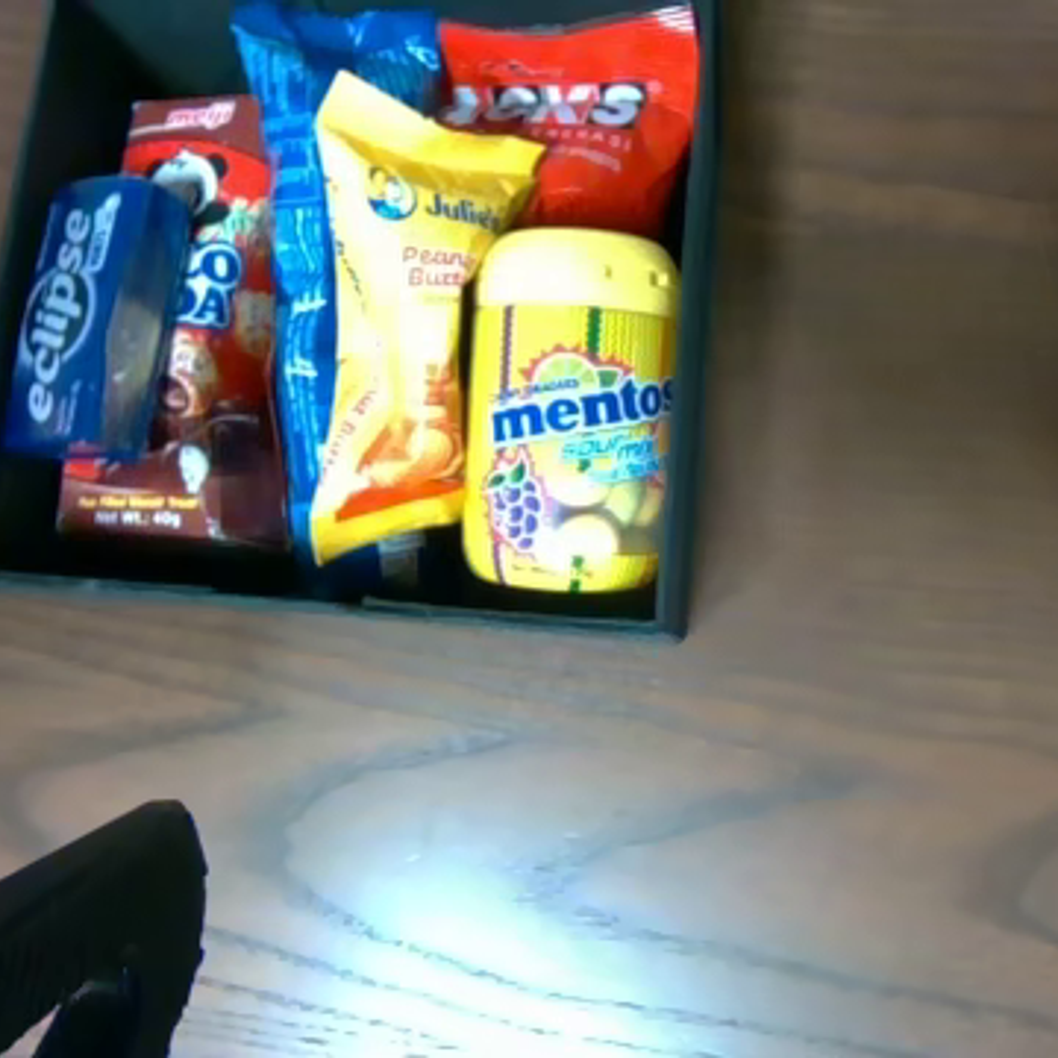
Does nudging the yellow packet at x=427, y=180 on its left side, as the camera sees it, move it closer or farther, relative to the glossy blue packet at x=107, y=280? farther
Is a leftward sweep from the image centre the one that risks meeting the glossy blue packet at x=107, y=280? yes
